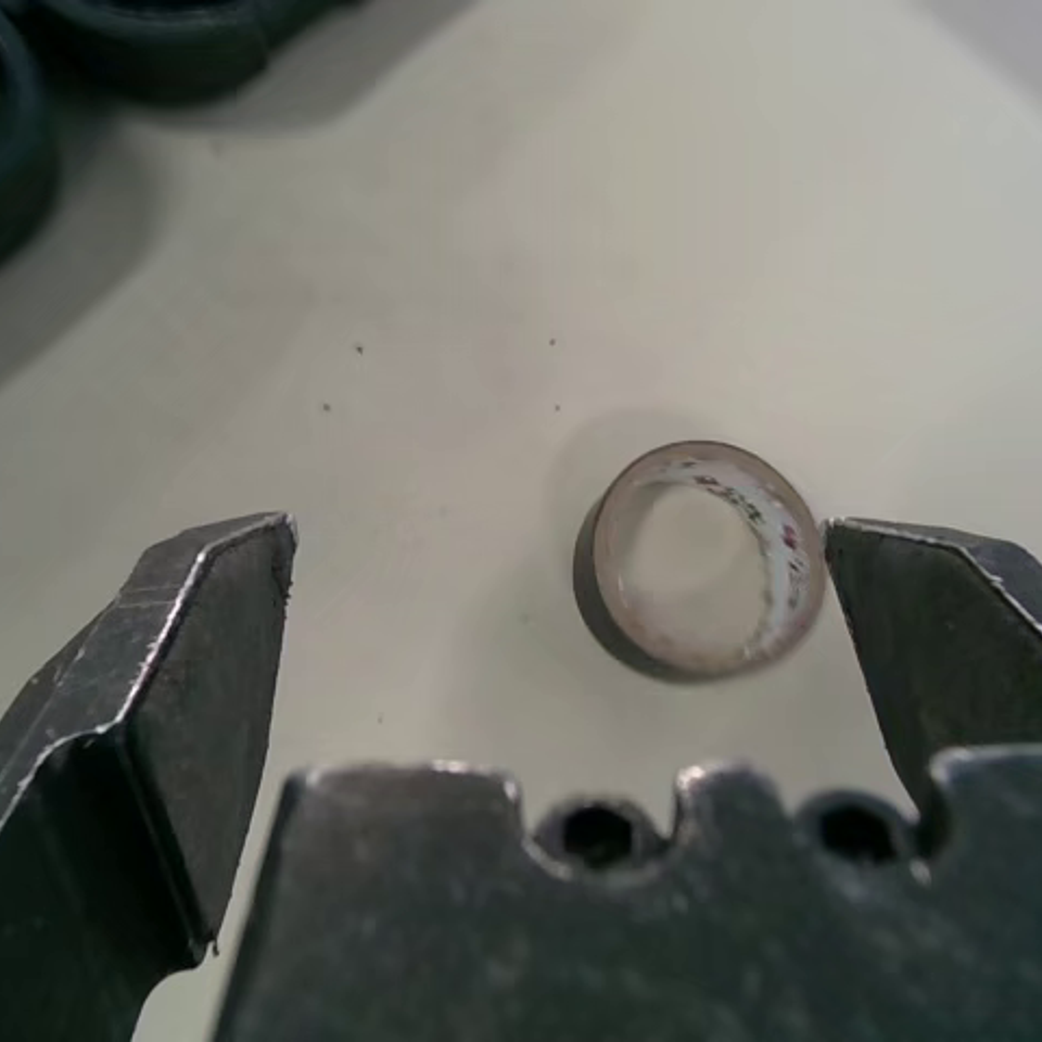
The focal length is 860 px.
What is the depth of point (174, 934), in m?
0.066
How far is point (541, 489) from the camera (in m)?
0.205
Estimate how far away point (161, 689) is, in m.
0.063
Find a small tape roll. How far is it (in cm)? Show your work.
Location: (715, 467)
Edges: (699, 441), (699, 678)
Apparent size = 678 - 441 = 237 px
Physical size: about 5.7 cm
Distance from the camera = focal length * physical size / apparent size = 860 * 5.7 / 237 = 20.7 cm
